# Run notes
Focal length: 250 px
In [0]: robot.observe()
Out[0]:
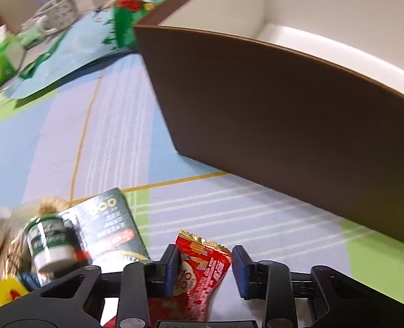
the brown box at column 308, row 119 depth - 4.3 inches
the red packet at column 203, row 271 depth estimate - 5.4 inches
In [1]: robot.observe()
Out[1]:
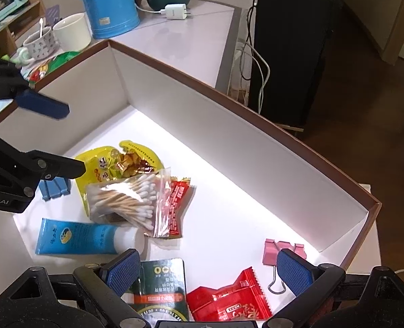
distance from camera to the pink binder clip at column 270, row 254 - 9.0 inches
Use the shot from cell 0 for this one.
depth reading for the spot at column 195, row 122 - 6.3 inches
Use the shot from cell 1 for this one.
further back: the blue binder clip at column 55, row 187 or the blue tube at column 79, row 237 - the blue binder clip
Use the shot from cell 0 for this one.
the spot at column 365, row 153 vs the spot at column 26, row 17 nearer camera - the spot at column 365, row 153
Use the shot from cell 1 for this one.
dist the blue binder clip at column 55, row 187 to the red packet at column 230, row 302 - 9.8 inches
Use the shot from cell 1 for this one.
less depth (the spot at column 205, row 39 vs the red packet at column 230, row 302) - the red packet at column 230, row 302
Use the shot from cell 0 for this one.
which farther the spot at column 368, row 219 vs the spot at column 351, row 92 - the spot at column 368, row 219
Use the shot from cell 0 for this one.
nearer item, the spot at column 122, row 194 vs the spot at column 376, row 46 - the spot at column 122, row 194
